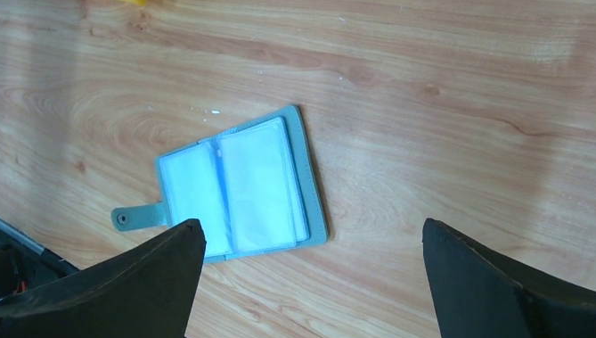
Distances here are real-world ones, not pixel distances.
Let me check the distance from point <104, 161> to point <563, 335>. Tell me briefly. About 42.1 centimeters apart.
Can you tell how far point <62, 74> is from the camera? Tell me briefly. Roughly 43.0 centimeters from the viewpoint.
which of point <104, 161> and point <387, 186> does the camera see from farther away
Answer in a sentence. The more distant is point <104, 161>.
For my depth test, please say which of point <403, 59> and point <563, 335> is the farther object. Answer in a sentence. Point <403, 59> is deeper.
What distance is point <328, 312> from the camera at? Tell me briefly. Maybe 28.1 centimeters.
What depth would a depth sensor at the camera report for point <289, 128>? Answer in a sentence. The camera is 28.7 centimeters from point <289, 128>.
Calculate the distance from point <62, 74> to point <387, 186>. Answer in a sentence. My estimate is 38.1 centimeters.
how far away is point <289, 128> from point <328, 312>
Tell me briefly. Estimated: 14.0 centimeters.
